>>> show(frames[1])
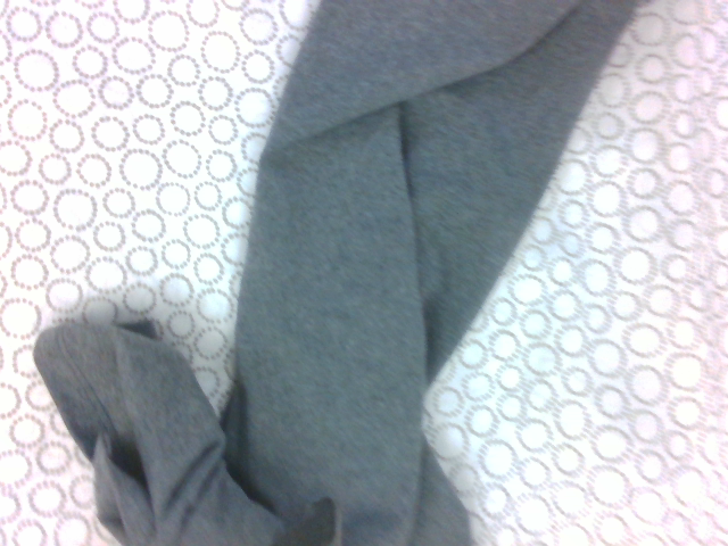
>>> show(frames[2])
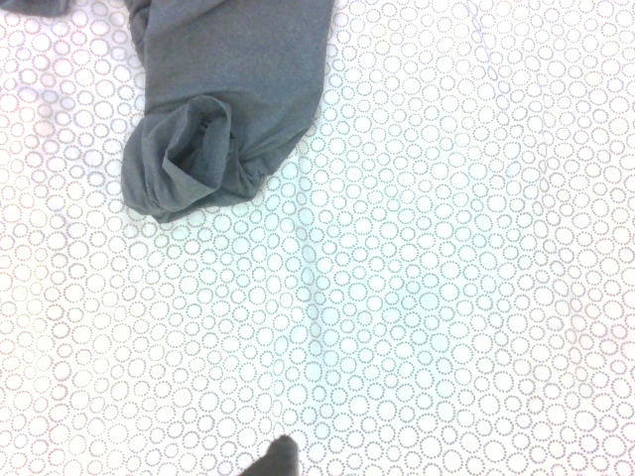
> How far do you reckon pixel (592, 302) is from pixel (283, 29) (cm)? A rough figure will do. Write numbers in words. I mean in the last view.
Twenty-five centimetres
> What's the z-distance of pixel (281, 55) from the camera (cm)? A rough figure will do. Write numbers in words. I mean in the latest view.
Thirty-seven centimetres
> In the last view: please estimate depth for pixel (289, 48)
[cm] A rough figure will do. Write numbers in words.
Thirty-seven centimetres
